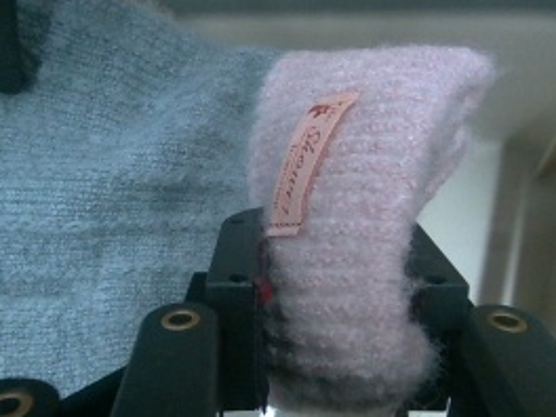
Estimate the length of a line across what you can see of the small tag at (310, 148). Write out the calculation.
True span ~ 3.0 cm
Edge pixels: (273, 234), (334, 95)
Apparent span = sqrt((334 - 273)**2 + (234 - 95)**2) = 152 px
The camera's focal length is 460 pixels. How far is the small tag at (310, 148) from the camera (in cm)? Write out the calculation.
Depth = focal length * true span / apparent span = 460 * 3.0 / 152 = 9.1 cm
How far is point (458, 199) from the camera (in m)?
0.20
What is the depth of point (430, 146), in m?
0.08
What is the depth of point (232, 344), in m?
0.07
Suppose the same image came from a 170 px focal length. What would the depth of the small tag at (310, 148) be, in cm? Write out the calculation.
Depth = focal length * true span / apparent span = 170 * 3.0 / 152 = 3.4 cm
